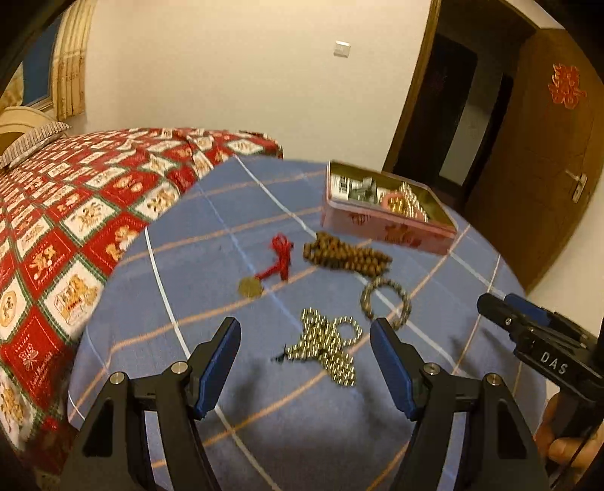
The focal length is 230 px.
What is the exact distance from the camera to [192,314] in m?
0.167

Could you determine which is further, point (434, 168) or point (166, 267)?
point (434, 168)

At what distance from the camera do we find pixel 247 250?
237 millimetres

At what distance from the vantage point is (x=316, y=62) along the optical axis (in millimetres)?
999

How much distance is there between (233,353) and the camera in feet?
0.328

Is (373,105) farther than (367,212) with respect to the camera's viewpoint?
Yes

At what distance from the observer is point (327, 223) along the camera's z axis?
0.289 metres

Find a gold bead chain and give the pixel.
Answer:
(327,346)

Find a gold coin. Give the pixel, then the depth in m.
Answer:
[250, 287], 0.206 m

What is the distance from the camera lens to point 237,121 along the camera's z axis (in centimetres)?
132.6

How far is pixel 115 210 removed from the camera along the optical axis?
0.244 metres

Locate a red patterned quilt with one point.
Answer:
[76, 234]

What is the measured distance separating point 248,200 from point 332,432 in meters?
0.283

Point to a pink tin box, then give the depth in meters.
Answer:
(385, 227), 0.282 meters

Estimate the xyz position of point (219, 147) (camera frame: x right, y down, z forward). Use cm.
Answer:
(-18.9, -25.3, 45.1)

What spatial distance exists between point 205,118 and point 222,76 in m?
0.344

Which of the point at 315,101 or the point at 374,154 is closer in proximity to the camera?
the point at 315,101

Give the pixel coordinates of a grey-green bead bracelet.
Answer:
(387, 302)

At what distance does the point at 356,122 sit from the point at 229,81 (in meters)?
0.887

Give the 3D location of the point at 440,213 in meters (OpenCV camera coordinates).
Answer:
(0.226, -0.077, 0.332)

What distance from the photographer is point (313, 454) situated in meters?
0.109

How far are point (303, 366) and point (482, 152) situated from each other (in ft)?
11.623
